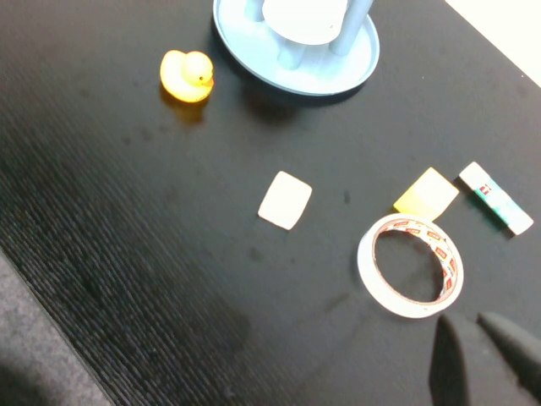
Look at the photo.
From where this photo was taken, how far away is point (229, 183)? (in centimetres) approx. 47.7 centimetres
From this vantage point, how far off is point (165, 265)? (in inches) approx. 16.6 inches
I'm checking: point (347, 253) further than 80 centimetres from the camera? no
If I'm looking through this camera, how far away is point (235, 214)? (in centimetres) approx. 46.3 centimetres
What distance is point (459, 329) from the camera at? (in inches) approx. 4.0 inches
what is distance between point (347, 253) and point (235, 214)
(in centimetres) approx. 11.1 centimetres
